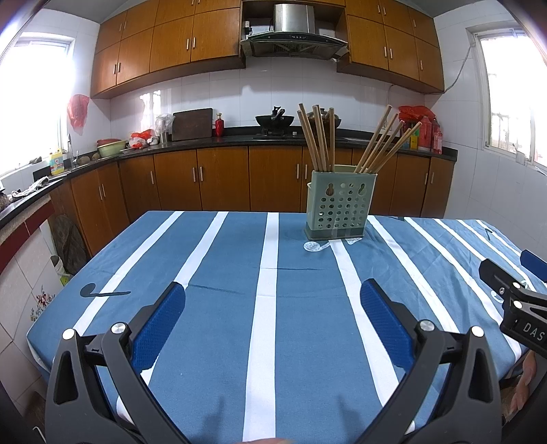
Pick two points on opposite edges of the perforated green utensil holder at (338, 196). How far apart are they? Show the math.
Actual span ≈ 15.4 cm
Edge pixels: (339, 238), (342, 165)
Span in the image = √((342 − 339)² + (238 − 165)²) = 73 px
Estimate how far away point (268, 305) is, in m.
0.269
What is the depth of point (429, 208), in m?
1.620
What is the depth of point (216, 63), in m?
1.406
